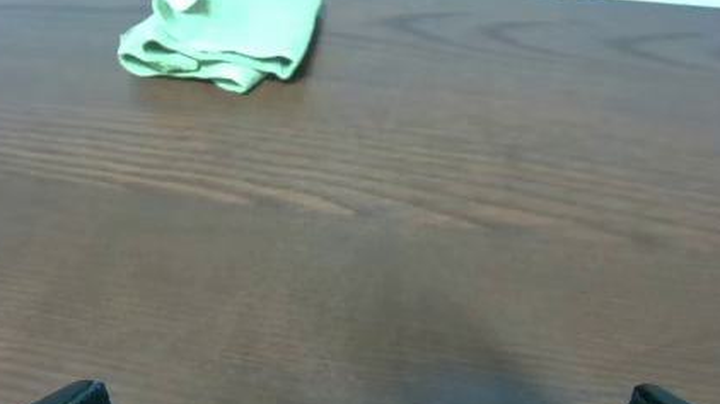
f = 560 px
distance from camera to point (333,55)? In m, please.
~0.463 meters

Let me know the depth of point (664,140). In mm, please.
~392 millimeters

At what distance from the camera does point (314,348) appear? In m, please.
~0.259 meters

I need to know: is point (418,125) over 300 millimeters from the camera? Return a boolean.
True

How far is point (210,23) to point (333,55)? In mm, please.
~100 millimeters

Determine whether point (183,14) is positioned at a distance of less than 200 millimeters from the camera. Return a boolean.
False

